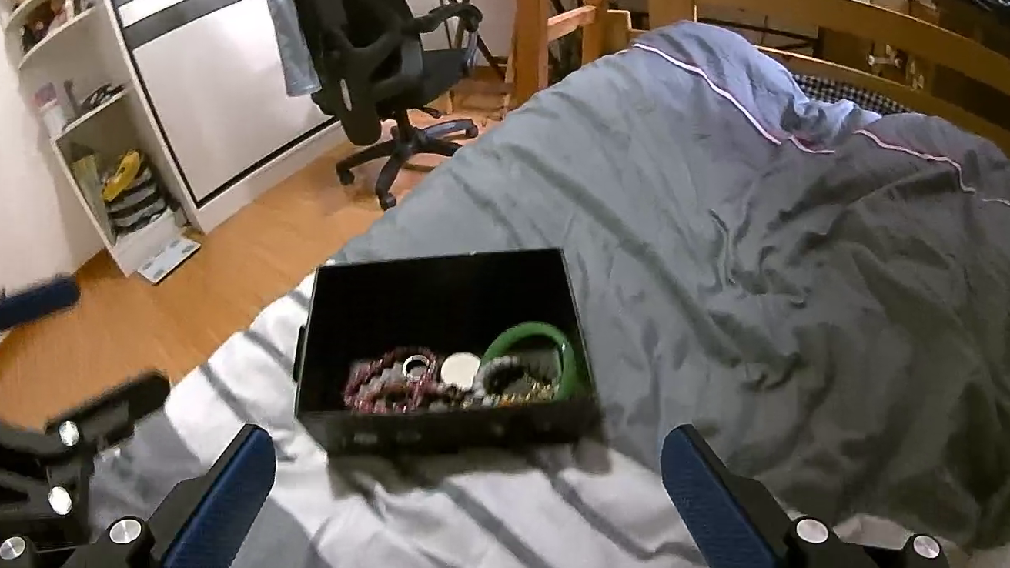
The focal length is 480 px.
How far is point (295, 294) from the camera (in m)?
0.39
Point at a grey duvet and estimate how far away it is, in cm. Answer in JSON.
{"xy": [779, 235], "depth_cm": 37.5}
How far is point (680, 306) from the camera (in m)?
0.34
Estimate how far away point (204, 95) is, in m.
1.63
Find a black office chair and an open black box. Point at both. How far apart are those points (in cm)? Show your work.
Black office chair: pixel (371, 50), depth ~ 128.2 cm
Open black box: pixel (440, 427), depth ~ 27.4 cm
Offset in the image plane ~ 88.0 cm
Depth offset = 128.2 - 27.4 = 100.8 cm
Distance = sqrt(offset in the image plane**2 + depth offset**2) = sqrt(88.0**2 + 100.8**2) = 133.8 cm
